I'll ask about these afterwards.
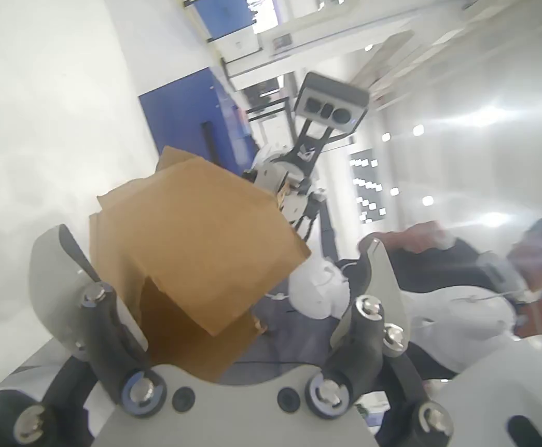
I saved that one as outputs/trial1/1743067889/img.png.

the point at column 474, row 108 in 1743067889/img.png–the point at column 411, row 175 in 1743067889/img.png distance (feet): 6.8
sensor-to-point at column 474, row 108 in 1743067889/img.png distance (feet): 15.9
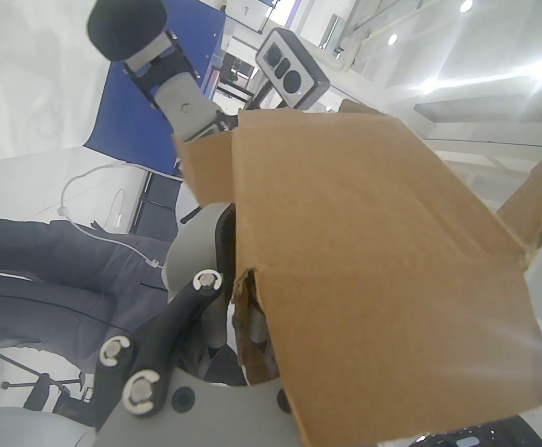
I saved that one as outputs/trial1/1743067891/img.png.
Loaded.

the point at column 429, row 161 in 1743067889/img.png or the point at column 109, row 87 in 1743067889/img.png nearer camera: point at column 109, row 87 in 1743067889/img.png
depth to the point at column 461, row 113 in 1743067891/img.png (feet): 15.7
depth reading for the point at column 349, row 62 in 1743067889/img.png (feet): 21.5
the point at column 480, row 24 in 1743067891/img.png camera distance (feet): 12.7
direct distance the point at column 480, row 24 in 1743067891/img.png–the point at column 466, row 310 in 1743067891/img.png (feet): 19.3
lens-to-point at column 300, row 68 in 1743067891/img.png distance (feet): 0.7
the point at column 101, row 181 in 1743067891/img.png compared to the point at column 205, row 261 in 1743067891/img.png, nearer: point at column 205, row 261 in 1743067891/img.png
